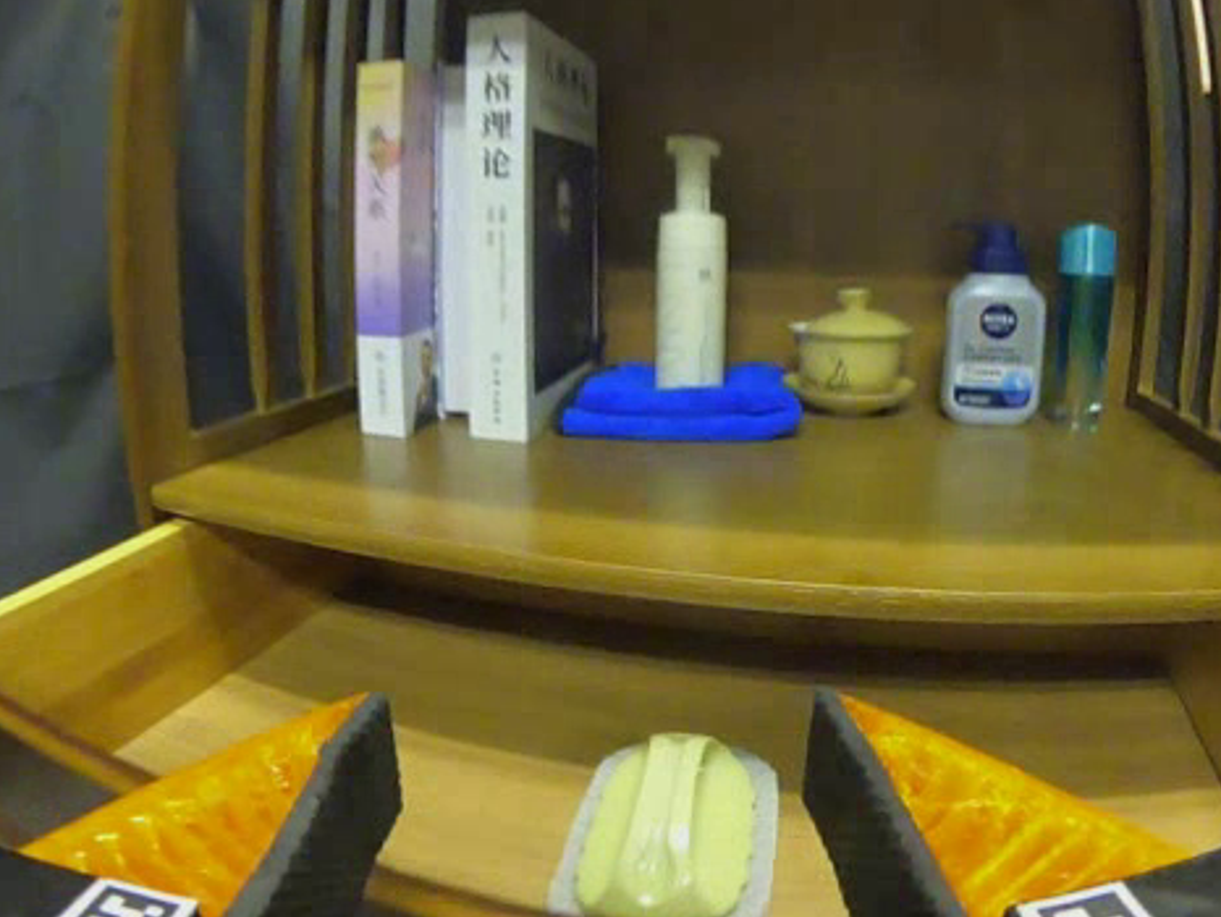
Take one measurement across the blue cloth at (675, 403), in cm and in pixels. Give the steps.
Physical size ≈ 13.1 cm
Edges: (569, 403), (797, 403)
Size in pixels = 797 - 569 = 228 px
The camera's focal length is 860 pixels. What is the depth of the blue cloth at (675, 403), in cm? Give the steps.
Depth = focal length * physical size / size in pixels = 860 * 13.1 / 228 = 49.4 cm
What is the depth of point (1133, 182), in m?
0.541
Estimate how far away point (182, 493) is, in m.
0.364
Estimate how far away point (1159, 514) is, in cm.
32.8
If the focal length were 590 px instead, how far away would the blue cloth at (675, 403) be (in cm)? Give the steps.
Depth = focal length * physical size / size in pixels = 590 * 13.1 / 228 = 33.9 cm
